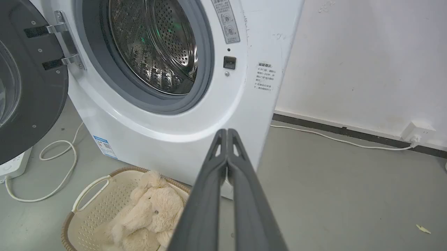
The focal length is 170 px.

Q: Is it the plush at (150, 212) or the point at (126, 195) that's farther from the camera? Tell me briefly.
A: The point at (126, 195) is the farther one.
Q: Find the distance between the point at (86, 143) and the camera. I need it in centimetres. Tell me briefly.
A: About 78.1 centimeters from the camera.
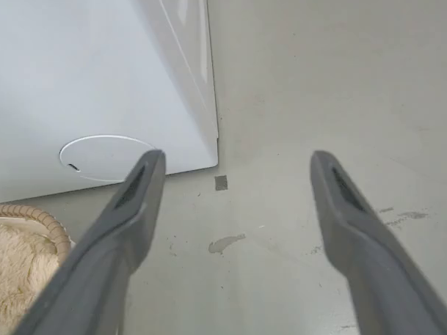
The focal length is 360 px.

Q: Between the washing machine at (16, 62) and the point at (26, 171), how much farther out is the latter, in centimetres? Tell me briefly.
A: The point at (26, 171) sits 15.4 centimeters further back.
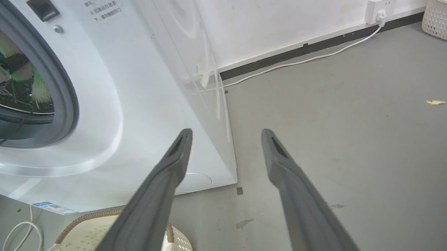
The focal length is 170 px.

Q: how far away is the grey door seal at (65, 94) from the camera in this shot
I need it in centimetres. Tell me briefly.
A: 23.7 centimeters from the camera.
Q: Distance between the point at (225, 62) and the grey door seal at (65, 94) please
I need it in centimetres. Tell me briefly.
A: Best guess: 63.6 centimeters.
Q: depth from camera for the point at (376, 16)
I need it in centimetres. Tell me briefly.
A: I'd say 64.2 centimeters.
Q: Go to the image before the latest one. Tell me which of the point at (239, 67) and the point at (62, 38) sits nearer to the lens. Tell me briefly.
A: The point at (62, 38) is closest.
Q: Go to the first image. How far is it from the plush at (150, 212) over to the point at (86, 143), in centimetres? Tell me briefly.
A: approx 60.2 centimeters
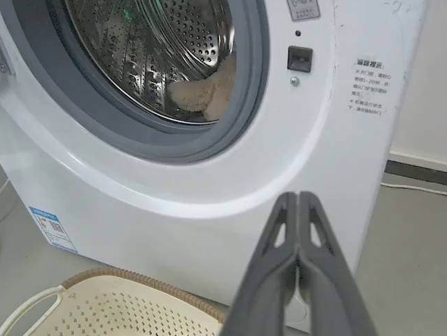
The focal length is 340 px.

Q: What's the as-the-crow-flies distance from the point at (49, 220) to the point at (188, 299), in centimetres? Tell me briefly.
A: Looks like 35.2 centimeters.
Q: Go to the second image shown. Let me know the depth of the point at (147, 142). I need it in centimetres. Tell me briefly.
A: It's 38.6 centimeters away.
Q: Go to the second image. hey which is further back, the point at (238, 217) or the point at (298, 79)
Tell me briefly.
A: the point at (298, 79)
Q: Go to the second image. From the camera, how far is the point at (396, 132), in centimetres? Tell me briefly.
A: I'd say 45.6 centimeters.
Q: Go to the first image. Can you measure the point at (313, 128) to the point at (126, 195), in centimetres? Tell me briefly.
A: Best guess: 88.5 centimeters.
